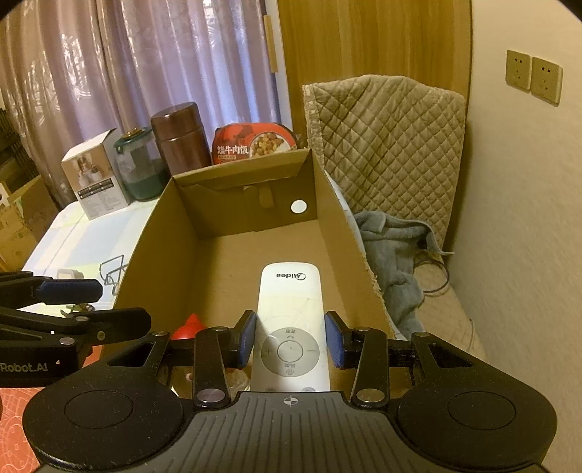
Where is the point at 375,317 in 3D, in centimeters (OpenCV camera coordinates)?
(6.2, 4.8, 18.7)

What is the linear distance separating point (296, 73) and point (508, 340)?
861 mm

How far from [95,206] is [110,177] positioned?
3.77 inches

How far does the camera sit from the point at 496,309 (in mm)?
591

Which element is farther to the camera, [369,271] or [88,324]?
[369,271]

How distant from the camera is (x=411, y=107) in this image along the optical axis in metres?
0.523

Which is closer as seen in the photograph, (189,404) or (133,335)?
(189,404)

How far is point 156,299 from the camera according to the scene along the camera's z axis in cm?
27.4

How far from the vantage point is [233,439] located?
0.143 ft

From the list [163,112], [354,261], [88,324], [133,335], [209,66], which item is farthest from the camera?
[209,66]

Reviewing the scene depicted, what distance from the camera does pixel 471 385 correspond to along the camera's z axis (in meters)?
0.053

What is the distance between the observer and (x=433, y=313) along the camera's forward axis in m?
0.636

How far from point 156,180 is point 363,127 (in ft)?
1.606

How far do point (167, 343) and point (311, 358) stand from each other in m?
0.067

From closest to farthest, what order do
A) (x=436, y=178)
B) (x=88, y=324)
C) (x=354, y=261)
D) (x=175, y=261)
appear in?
(x=88, y=324) → (x=354, y=261) → (x=175, y=261) → (x=436, y=178)

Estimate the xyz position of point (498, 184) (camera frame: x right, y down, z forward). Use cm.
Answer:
(53.5, -17.2, 53.1)

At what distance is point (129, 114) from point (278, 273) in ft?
4.955

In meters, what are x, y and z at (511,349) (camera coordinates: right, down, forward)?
(0.600, 0.265, 0.519)

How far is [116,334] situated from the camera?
12.0 cm

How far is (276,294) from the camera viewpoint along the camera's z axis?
14.7 cm

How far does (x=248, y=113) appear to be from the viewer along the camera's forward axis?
1.342 meters

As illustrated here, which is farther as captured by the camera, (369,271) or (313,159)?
(313,159)

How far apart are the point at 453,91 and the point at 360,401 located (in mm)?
784
